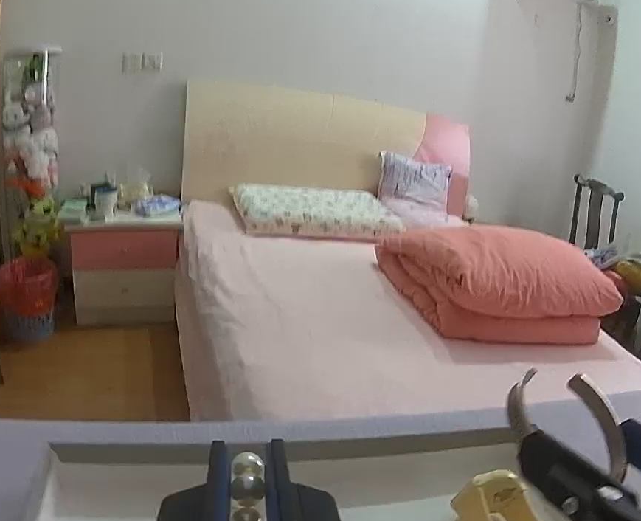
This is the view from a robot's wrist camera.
Q1. How far back from the lens is the spot at pixel (527, 148)? Spell it out.
A1. One hundred two inches.

Q2. Kindly provide the distance between the spot at pixel (423, 344) and the spot at pixel (288, 418). Spell it out.
A2. Nineteen inches.

Q3. depth from camera for the spot at pixel (288, 418)
Spell it out.
A3. Thirty inches.

Q4. Please identify which of the spot at pixel (67, 353) and the spot at pixel (423, 344) is nearest the camera.
A4. The spot at pixel (423, 344).

